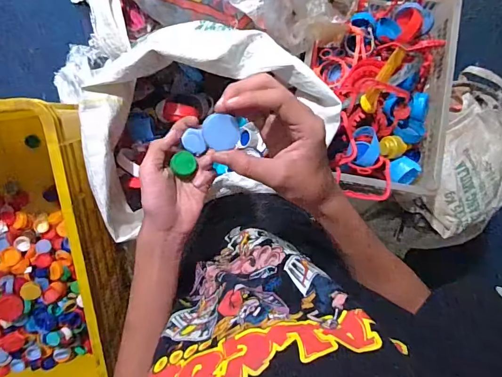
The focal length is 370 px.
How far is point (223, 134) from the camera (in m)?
0.307
